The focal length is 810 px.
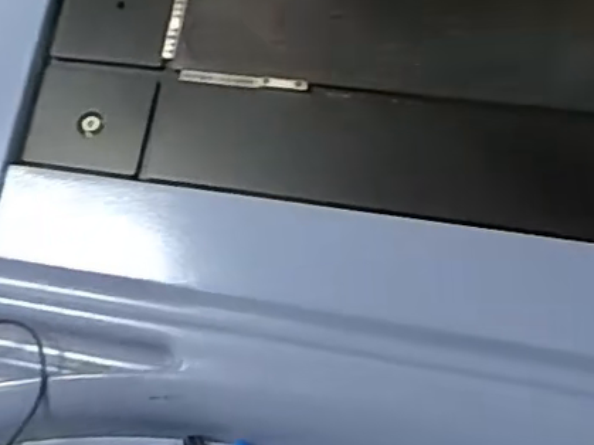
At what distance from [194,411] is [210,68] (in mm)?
214

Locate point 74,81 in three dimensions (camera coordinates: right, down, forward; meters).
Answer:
(-0.145, -0.091, 0.526)

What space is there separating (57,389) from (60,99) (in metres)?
0.187

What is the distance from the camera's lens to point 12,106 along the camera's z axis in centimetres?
52.2

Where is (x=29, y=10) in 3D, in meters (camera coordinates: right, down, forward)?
(-0.179, -0.140, 0.542)

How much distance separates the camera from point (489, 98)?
50.3 cm

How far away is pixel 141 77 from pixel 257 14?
83mm

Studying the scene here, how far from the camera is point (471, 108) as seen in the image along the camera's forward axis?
510mm

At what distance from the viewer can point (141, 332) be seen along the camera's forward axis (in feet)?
1.543

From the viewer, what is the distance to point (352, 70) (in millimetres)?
510

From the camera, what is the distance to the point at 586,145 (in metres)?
0.493

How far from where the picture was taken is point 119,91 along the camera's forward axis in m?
0.520

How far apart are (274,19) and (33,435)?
30.1 centimetres

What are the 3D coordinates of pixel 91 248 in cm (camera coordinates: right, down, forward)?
(-13.3, 1.7, 51.3)

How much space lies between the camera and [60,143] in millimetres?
515

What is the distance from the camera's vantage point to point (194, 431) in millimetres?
476

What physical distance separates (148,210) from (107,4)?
0.140 meters
